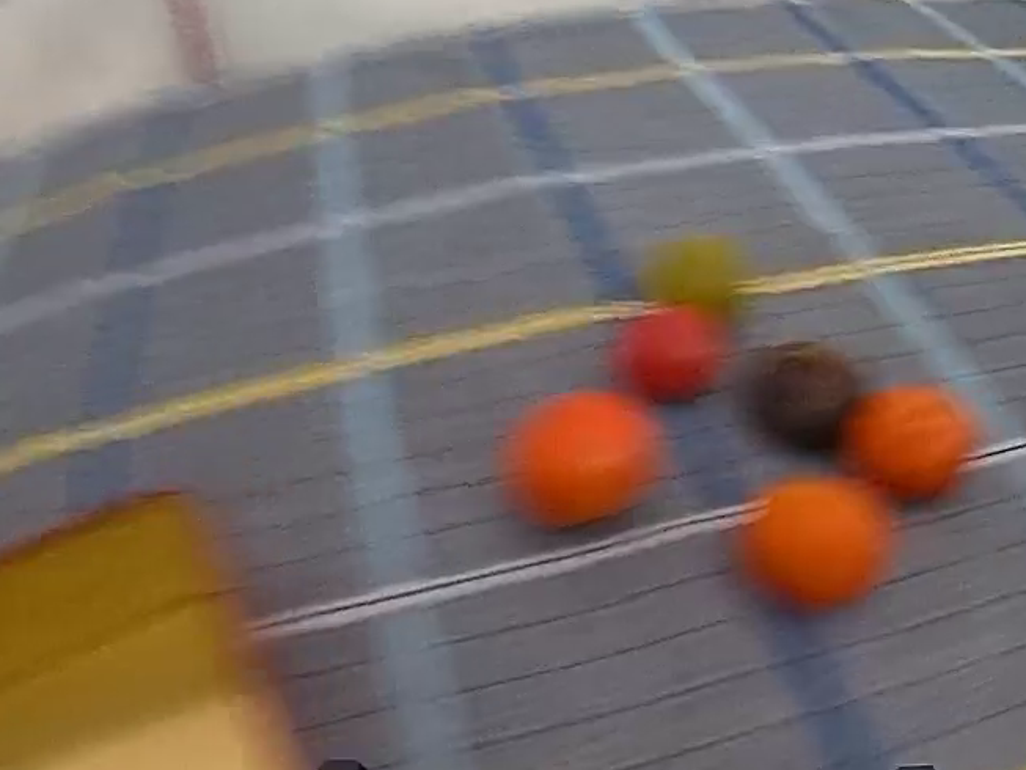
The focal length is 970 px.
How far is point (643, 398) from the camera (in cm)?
33.2
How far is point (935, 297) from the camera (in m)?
0.37
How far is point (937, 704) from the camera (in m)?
0.25
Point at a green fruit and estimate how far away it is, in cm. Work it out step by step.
Location: (701, 274)
Endpoints: (647, 258), (747, 284)
Apparent size = √((747 − 647)² + (284 − 258)²) = 103 px
Physical size ≈ 3.7 cm
Depth = focal length × physical size / apparent size = 970 × 3.7 / 103 = 34.8 cm
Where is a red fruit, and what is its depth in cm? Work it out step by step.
Location: (666, 352)
Endpoints: (613, 354), (725, 354)
Apparent size = 725 − 613 = 112 px
Physical size ≈ 3.7 cm
Depth = focal length × physical size / apparent size = 970 × 3.7 / 112 = 32.0 cm
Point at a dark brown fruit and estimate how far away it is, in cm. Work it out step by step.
Location: (797, 395)
Endpoints: (750, 369), (847, 415)
Apparent size = √((847 − 750)² + (415 − 369)²) = 107 px
Physical size ≈ 3.5 cm
Depth = focal length × physical size / apparent size = 970 × 3.5 / 107 = 31.7 cm
